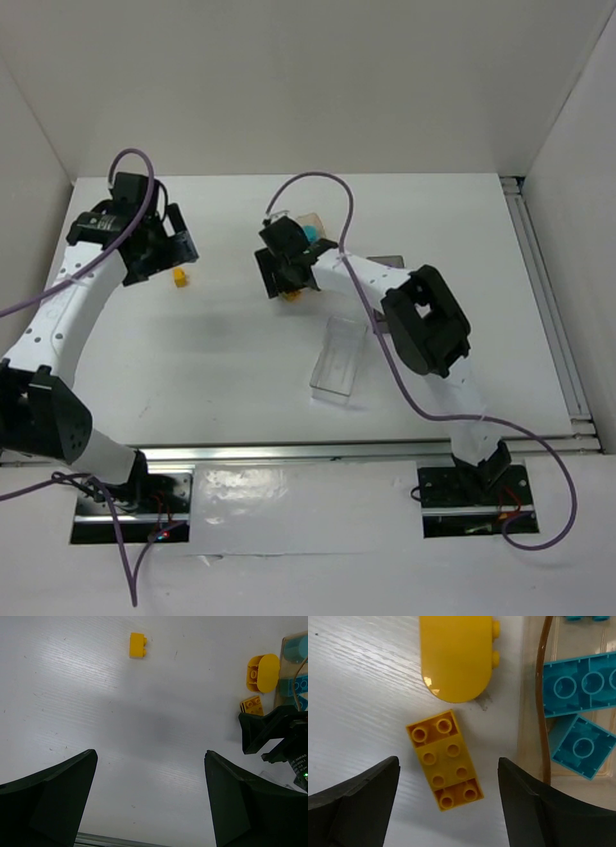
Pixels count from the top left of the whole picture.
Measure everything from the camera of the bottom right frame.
The yellow studded brick at x=444, y=761 — real length? approximately 6.1 cm
How much jaw opening does the yellow studded brick at x=444, y=761 require? approximately 3.1 cm
The tan box at x=531, y=716 — depth? approximately 16.2 cm
